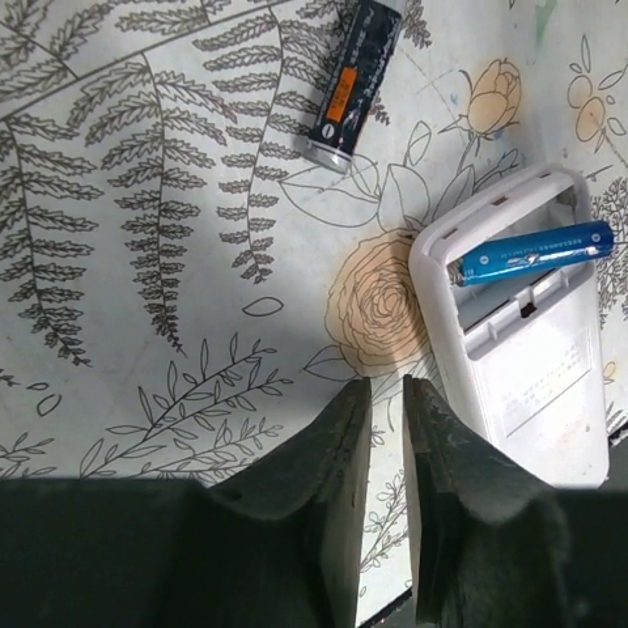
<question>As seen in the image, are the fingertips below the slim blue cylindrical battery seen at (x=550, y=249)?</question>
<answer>Yes.</answer>
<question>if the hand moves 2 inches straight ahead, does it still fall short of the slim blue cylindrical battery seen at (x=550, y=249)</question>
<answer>No.</answer>
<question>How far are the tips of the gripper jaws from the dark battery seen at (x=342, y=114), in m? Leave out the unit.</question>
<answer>0.071</answer>
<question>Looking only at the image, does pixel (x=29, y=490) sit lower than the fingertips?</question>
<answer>Yes.</answer>
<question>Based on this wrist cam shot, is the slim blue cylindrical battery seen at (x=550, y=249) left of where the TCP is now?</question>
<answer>No.</answer>
